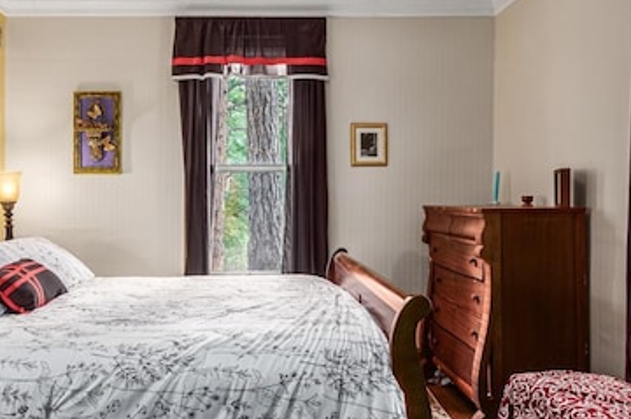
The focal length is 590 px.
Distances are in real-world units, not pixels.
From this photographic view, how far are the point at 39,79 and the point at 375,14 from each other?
2541mm

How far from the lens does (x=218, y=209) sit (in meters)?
4.38

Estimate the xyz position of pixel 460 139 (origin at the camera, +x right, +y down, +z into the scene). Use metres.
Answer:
(1.07, -0.53, 4.57)

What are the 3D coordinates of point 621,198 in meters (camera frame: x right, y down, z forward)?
(1.50, -0.06, 3.08)

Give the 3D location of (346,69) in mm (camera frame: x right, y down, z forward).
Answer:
(220, -1055, 4461)

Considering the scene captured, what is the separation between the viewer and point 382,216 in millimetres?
4523

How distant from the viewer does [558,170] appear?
136 inches

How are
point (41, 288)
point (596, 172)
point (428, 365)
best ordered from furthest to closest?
point (428, 365)
point (596, 172)
point (41, 288)

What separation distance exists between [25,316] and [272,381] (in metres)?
1.23

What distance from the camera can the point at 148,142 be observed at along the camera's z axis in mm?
4293

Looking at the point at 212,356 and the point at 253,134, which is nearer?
the point at 212,356

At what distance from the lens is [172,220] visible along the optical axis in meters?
4.33

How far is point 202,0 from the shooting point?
4.21 m

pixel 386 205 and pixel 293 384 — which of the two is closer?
pixel 293 384

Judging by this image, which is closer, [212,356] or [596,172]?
[212,356]

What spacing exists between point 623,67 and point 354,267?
1.64m

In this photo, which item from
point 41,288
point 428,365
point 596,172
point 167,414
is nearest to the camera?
point 167,414

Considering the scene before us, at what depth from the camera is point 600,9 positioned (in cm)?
321

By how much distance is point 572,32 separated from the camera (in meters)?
3.48

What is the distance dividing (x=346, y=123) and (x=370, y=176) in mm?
436

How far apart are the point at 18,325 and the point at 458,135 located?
3.38 m

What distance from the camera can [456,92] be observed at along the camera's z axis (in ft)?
15.0

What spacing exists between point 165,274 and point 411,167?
200 cm
